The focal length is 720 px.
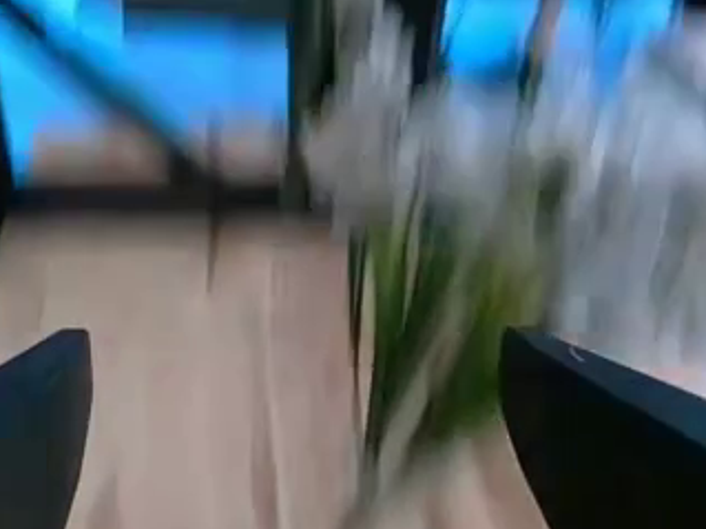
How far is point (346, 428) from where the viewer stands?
0.502 meters

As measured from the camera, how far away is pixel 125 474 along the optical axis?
17.50 inches

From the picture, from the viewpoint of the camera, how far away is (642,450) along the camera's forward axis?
0.265ft

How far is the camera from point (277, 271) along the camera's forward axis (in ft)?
1.992

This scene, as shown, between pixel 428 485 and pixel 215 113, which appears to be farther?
pixel 215 113

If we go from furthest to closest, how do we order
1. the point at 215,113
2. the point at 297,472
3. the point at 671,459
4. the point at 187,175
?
the point at 215,113 → the point at 187,175 → the point at 297,472 → the point at 671,459

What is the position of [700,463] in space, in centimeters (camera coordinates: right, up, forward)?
(3.2, -1.9, 7.4)

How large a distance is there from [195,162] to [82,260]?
15.3 centimetres

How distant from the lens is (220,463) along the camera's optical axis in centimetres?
46.4

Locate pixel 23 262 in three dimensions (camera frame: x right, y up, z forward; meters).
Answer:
(-0.278, 0.001, 0.570)

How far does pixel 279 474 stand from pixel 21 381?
0.404 metres

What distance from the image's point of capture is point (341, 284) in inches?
23.89

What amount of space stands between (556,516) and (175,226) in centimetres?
57.0

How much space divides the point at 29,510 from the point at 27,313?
502mm

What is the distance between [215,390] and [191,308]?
0.084m

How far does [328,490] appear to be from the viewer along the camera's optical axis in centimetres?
46.3

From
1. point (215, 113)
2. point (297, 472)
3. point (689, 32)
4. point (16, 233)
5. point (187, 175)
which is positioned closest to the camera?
point (297, 472)

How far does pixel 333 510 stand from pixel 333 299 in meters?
0.186

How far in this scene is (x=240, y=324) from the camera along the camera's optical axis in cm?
55.5

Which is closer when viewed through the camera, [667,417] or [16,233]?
[667,417]

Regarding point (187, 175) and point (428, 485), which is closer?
point (428, 485)

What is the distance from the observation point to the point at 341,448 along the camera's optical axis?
0.489 metres

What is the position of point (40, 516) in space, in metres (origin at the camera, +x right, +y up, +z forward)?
(-0.037, -0.030, 0.081)
